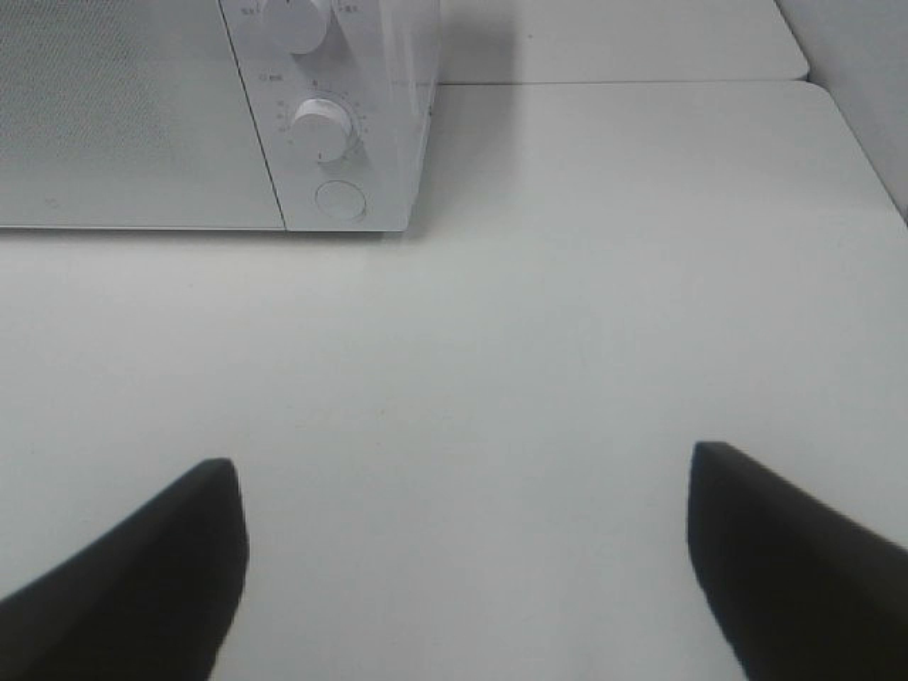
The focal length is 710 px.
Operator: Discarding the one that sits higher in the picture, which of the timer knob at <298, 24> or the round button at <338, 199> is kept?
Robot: The round button.
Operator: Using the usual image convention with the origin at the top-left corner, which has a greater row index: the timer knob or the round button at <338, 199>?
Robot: The round button.
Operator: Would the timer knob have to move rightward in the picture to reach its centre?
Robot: Yes.
